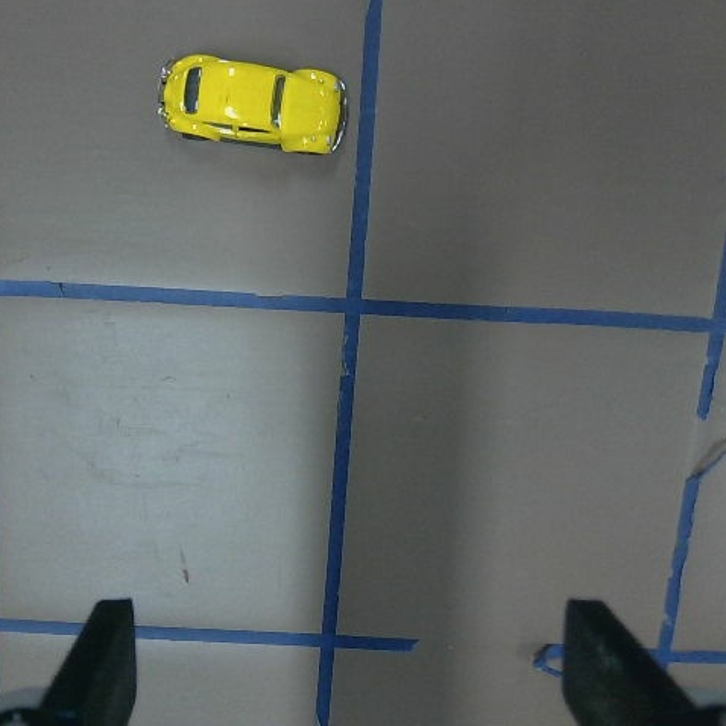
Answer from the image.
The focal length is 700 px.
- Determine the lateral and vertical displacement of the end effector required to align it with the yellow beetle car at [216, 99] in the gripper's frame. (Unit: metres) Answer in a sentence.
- To center the yellow beetle car at [216, 99] on the tool axis, the gripper moves 0.055 m to the left and 0.184 m up.
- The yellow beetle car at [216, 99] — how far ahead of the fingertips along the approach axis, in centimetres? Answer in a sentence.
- Along the gripper's pointing direction, the yellow beetle car at [216, 99] lies ahead of the fingertips by 26.7 cm.
